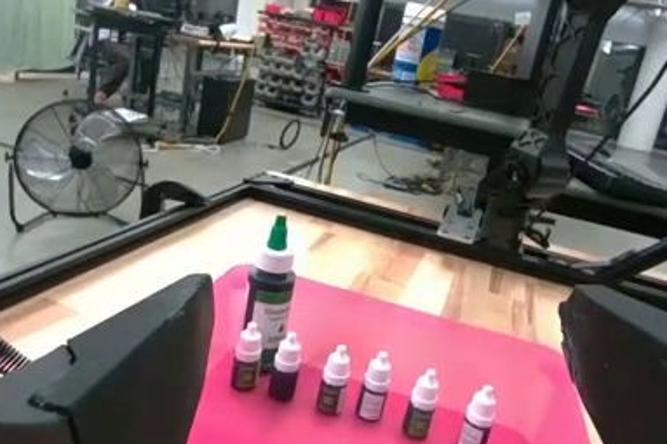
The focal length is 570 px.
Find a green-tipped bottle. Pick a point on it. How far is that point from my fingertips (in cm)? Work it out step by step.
Where the fingertips would meet: at (395, 303), depth ≈ 11.0 cm
Green-tipped bottle: at (270, 275), depth ≈ 42.1 cm
Forward = object depth - fingertip depth = 42.1 - 11.0 = 31.1 cm
Right of the fingertips ≈ -6.4 cm
Down from the fingertips ≈ 3.4 cm
Straight-line distance = sqrt(forward^2 + right^2 + down^2) = sqrt(31.1^2 + (-6.4)^2 + 3.4^2) = 31.9 cm
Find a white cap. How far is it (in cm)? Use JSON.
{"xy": [335, 373], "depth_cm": 41.5}
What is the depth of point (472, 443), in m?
0.405
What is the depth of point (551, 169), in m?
0.732
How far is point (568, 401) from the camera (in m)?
0.370
